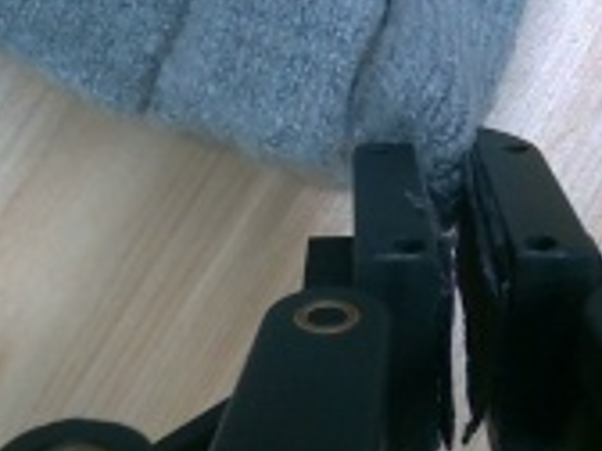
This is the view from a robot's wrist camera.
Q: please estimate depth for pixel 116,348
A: 13.8 cm
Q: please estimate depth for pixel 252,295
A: 14.2 cm
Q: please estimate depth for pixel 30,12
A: 11.3 cm
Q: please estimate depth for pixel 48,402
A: 13.7 cm
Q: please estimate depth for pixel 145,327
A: 13.9 cm
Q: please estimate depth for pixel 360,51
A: 9.0 cm
